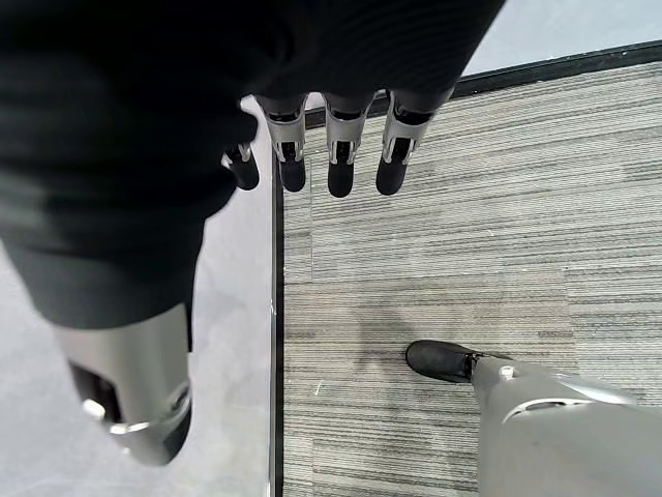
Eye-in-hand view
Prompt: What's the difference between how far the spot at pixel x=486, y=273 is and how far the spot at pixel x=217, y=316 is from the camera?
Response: With the spot at pixel x=217, y=316 set to zero depth, the spot at pixel x=486, y=273 sits at 4 in.

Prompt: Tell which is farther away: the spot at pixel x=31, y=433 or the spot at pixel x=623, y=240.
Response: From the camera's viewpoint, the farther of the spot at pixel x=31, y=433 and the spot at pixel x=623, y=240 is the spot at pixel x=623, y=240.

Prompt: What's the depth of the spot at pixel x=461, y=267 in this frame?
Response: The photo places the spot at pixel x=461, y=267 at a depth of 24 in.

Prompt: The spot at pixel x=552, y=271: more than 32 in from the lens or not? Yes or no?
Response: No

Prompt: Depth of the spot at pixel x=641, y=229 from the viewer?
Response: The spot at pixel x=641, y=229 is at a depth of 21 in.

